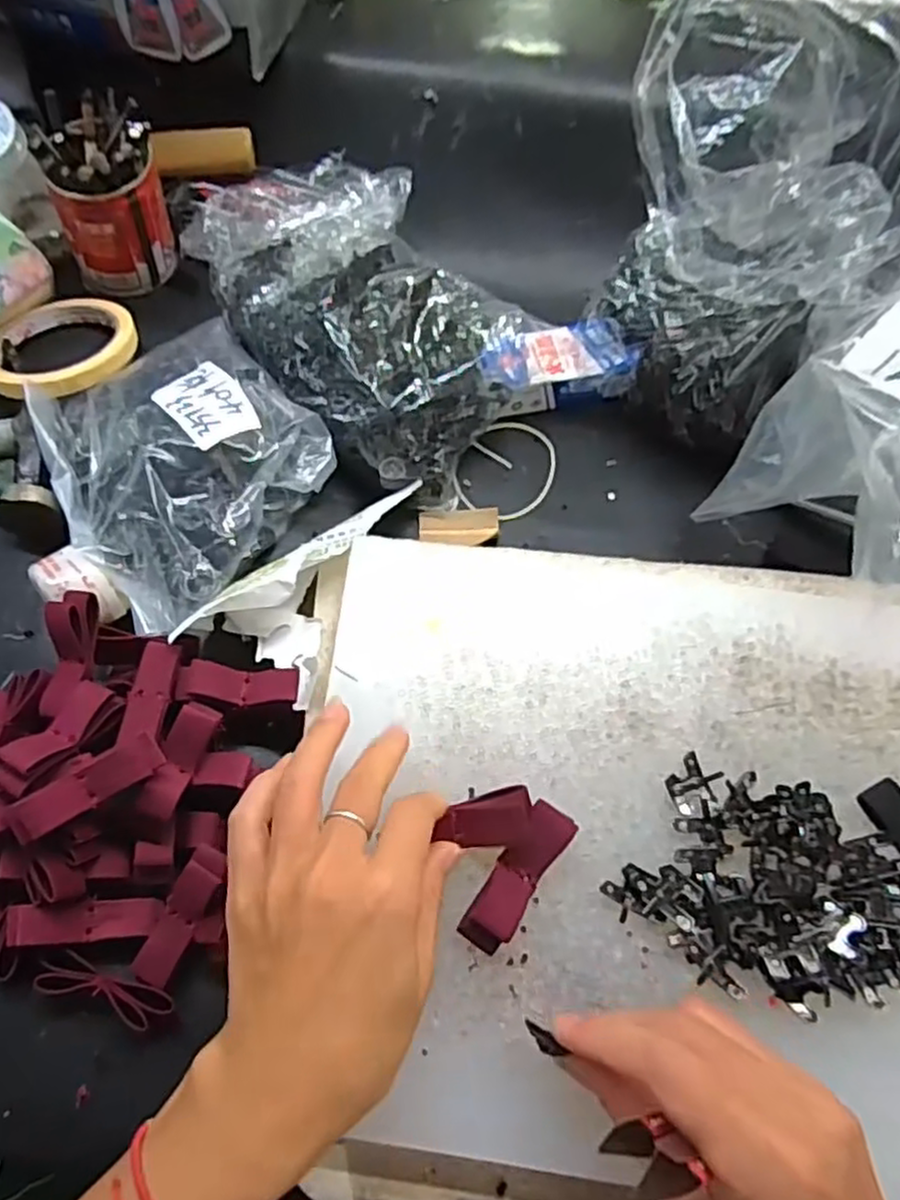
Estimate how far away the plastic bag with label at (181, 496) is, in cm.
39.7
